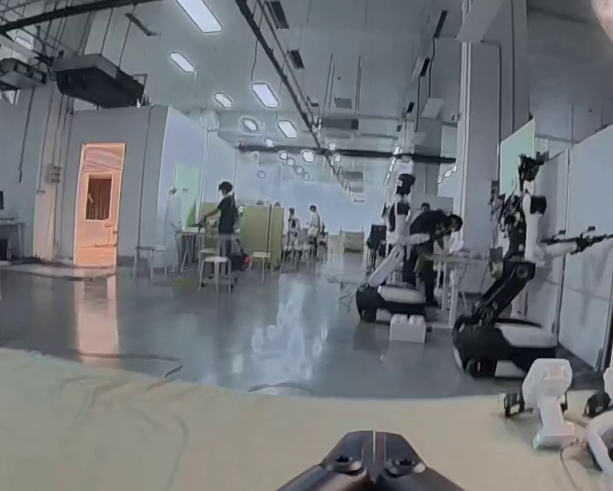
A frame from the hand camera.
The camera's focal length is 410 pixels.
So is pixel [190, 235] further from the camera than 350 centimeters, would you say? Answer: Yes.
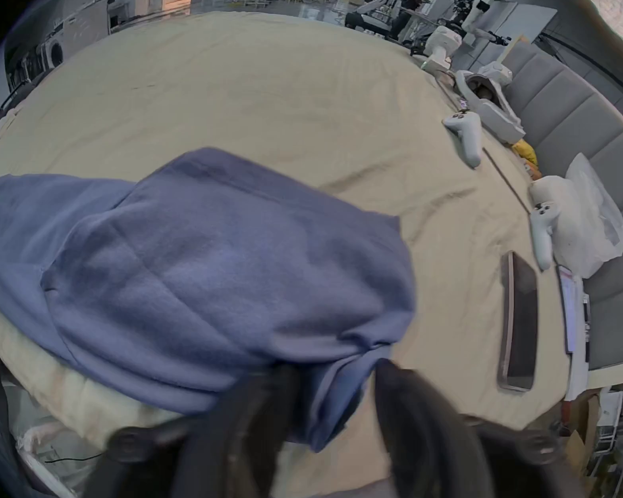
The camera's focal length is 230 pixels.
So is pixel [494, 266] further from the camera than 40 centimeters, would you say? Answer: No.
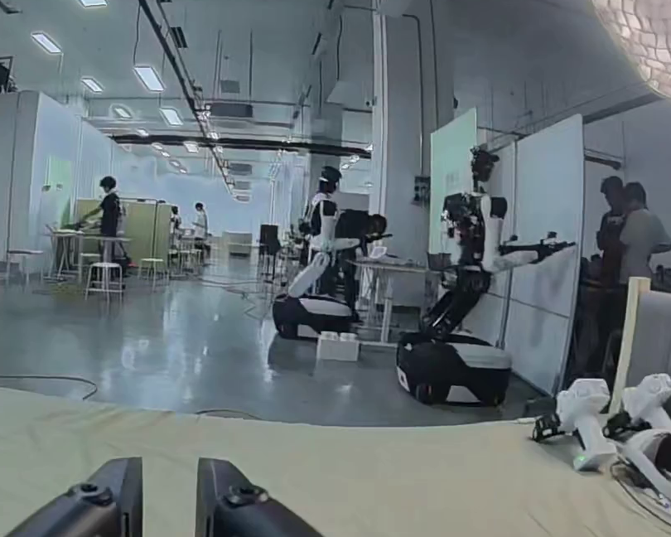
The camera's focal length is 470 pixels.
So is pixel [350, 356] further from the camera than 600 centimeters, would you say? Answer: No.
